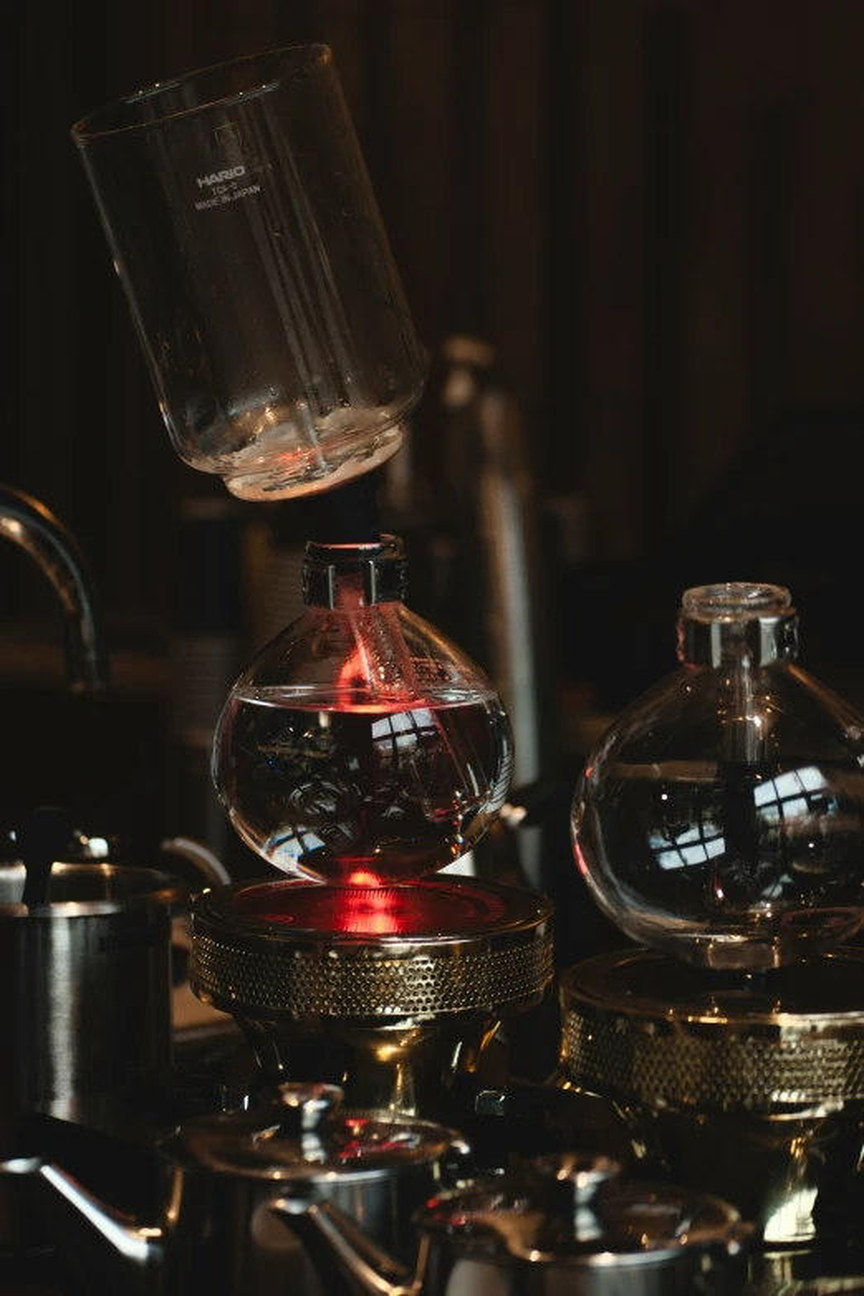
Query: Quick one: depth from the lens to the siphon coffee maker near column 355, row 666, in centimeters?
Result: 106.7 cm
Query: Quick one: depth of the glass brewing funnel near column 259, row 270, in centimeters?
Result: 105.1 cm
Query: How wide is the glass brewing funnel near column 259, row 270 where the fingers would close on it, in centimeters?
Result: 9.8 cm
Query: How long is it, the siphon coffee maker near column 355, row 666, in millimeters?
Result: 394 mm
